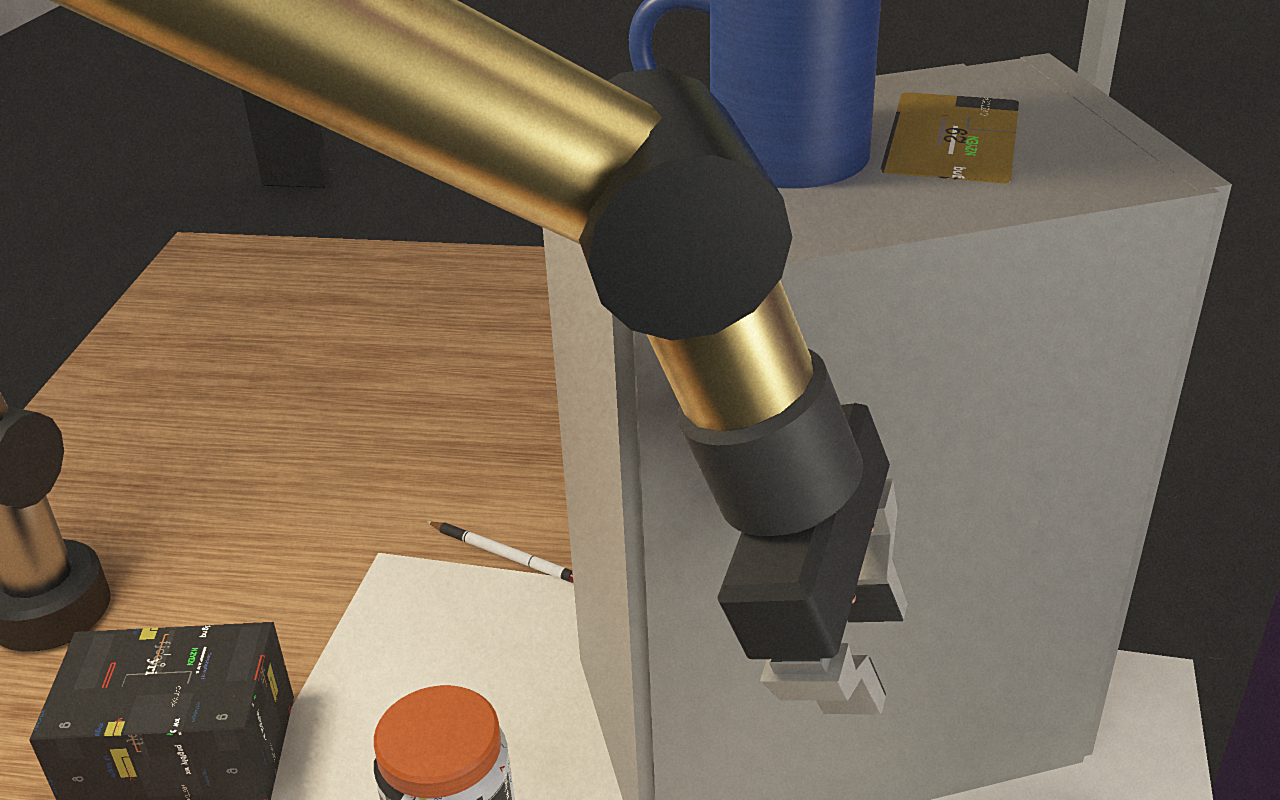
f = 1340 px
**Question:** Compute the depth of the box at <166, 714> in camera coordinates. (in mm) Roughly is fine. Leave out the unit.
**Answer:** 719

**Question:** From where this photo was taken, how far away is the pen at <504, 551> (mm)? Roughly is fine. Leave out the unit.
**Answer:** 902

**Question:** Say how far the surface at <1014, 675> is from the box at <166, 714>. (in mm) Roughly is fine. Leave out the unit.
**Answer:** 447

**Question:** So how far away from us is the surface at <977, 755> in this picture (mm)? Roughly is fine. Leave out the unit.
**Answer:** 723

**Question:** Identify the one closer to the camera: the mug at <787, 79> or the surface at <366, 790>.
**Answer:** mug at <787, 79>

**Question:** am i right that the card at <952, 138> is further from camera than the surface at <1222, 93>
**Answer:** no

**Question:** How do the surface at <95, 693> and the surface at <1165, 92> compare, which is closer to the camera?
**Answer:** surface at <95, 693>

**Question:** Distance of the surface at <1014, 675> from the lens (mm)? Roughly is fine. Leave out the unit.
**Answer:** 692

